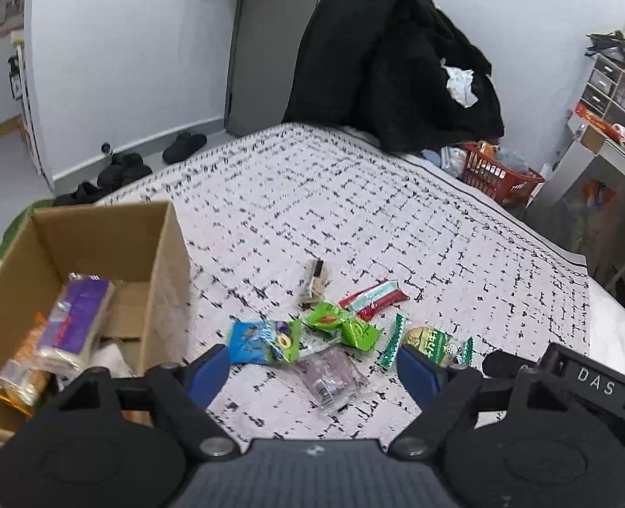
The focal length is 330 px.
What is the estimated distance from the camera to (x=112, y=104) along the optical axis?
102.4 centimetres

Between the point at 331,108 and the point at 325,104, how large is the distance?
0.012m

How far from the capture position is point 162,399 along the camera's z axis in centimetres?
7.4

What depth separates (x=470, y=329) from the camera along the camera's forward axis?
0.305 meters

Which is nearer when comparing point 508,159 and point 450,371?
point 450,371

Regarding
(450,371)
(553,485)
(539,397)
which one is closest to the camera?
(553,485)

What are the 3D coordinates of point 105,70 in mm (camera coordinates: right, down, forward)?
(-761, -691, 906)

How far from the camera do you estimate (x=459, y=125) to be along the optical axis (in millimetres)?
608

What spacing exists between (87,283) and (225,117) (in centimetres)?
149.2

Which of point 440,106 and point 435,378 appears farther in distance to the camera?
point 440,106

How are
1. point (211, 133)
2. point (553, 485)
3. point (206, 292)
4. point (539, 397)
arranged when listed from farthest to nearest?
point (211, 133), point (206, 292), point (539, 397), point (553, 485)

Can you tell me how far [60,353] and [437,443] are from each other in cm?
23.4

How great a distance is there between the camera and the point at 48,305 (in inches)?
9.23

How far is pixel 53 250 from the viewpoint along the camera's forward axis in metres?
0.242

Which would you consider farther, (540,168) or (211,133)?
(211,133)

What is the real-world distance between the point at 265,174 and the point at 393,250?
211mm

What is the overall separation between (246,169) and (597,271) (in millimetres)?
862

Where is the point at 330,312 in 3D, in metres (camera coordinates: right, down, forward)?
(0.016, 0.053, 0.295)

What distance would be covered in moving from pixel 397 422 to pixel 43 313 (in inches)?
12.65

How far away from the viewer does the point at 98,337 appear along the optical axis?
0.217 m

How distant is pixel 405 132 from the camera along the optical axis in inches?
21.63

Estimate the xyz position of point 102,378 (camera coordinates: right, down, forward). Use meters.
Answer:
(-0.063, 0.036, 0.079)

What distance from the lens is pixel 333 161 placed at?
0.501 meters
